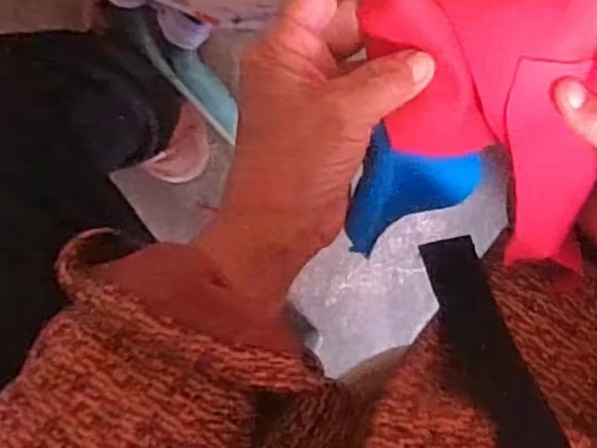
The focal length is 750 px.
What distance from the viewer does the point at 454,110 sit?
13.73 inches

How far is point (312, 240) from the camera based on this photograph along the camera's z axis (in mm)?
332

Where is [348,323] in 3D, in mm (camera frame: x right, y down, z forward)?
(56, 107, 815)

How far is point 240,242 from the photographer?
322 mm

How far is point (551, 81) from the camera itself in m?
0.36

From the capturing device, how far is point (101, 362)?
324 millimetres

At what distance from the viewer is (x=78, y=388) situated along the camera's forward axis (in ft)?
1.06

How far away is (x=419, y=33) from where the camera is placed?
1.104 feet

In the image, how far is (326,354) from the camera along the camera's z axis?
31.96 inches

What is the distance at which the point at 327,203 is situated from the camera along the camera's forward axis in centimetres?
32.6
